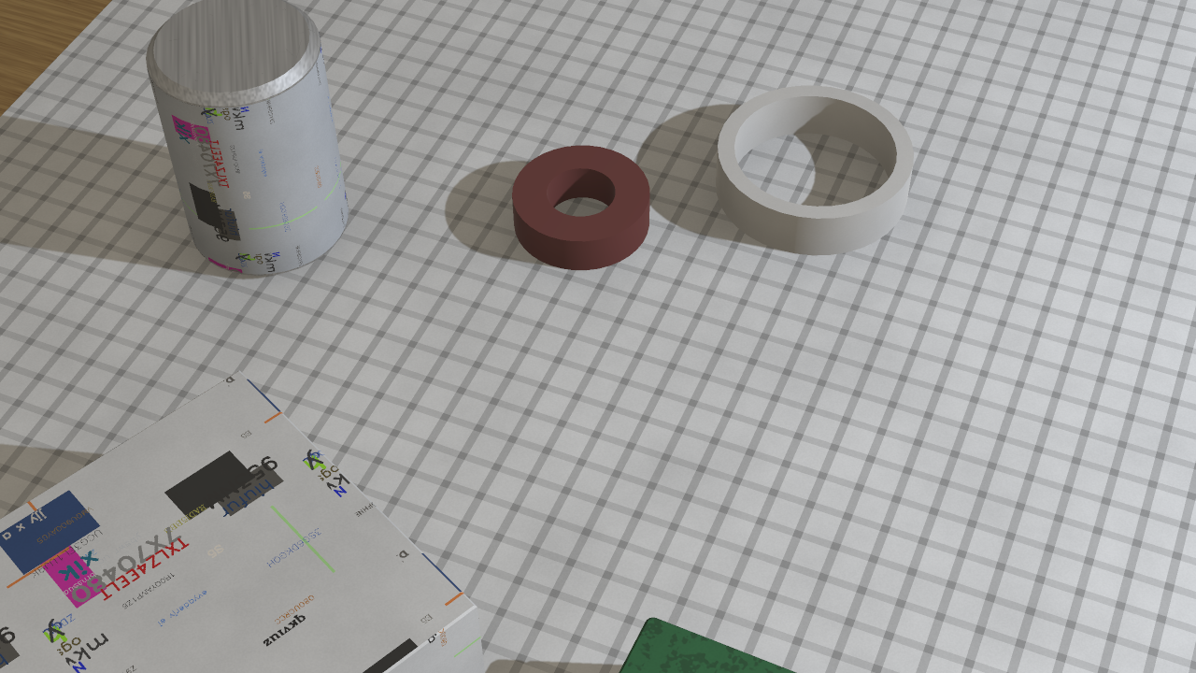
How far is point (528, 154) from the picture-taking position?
85.9cm

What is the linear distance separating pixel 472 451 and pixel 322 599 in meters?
0.139

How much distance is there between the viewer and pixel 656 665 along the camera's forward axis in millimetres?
629

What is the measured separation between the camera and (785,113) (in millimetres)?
855

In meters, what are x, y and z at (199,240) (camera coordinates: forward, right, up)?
(0.802, -0.182, 0.044)

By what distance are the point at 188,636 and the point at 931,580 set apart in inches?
11.30

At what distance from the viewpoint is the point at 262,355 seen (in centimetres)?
77.5

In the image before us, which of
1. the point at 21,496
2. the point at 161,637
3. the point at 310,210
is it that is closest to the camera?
the point at 161,637

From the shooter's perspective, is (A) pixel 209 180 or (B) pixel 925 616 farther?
(A) pixel 209 180

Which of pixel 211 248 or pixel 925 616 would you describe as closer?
pixel 925 616

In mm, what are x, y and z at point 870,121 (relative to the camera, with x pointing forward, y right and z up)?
(844, 131, 103)

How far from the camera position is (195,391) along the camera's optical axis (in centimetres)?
76.2

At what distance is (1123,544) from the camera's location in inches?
27.71

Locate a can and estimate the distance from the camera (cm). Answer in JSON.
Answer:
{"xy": [250, 133], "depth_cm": 73.8}

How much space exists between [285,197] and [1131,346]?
14.88 inches

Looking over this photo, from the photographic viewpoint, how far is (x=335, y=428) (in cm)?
74.8

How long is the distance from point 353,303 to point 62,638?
0.776 ft

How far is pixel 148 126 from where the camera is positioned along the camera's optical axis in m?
0.876
